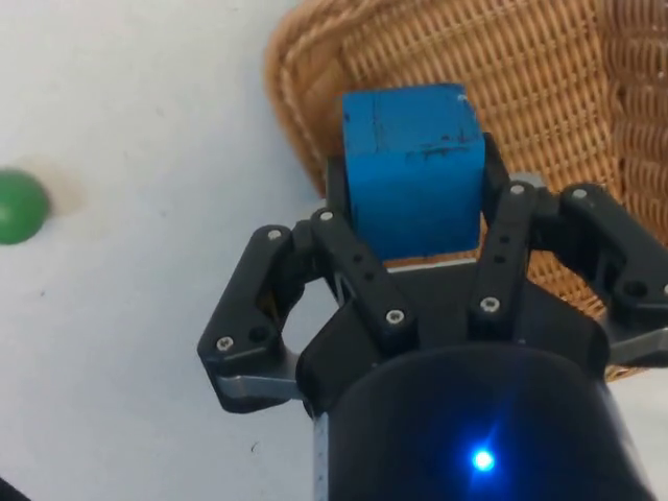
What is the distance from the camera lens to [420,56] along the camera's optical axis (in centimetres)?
33.0

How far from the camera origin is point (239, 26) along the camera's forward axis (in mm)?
334

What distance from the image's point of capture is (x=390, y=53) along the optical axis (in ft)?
1.077

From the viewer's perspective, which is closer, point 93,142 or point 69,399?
point 93,142

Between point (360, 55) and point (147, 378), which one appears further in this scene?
point (147, 378)

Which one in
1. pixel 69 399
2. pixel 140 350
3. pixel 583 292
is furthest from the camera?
pixel 69 399

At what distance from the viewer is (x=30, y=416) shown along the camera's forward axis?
52.6cm

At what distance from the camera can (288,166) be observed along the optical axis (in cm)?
38.5

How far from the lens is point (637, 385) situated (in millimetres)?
509

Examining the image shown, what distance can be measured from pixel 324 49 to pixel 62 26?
142 mm

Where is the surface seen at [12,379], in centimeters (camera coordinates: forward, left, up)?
(49.9, 25.2, -9.2)

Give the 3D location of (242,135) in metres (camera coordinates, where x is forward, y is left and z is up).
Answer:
(0.372, 0.055, 0.074)

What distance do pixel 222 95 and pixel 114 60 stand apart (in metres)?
0.059

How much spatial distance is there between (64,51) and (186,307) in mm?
187

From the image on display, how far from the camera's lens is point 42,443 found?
0.548 meters

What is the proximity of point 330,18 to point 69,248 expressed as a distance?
0.820 ft

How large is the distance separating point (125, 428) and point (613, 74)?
448 mm

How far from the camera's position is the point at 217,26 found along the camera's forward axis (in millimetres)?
334

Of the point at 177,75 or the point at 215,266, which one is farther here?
the point at 215,266

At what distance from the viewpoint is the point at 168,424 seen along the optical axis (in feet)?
1.753

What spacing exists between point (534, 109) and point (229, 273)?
0.222 metres

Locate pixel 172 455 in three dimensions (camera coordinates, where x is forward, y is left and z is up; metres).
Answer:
(0.561, 0.143, -0.170)

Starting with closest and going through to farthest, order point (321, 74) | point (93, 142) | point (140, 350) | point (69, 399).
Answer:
point (321, 74) < point (93, 142) < point (140, 350) < point (69, 399)
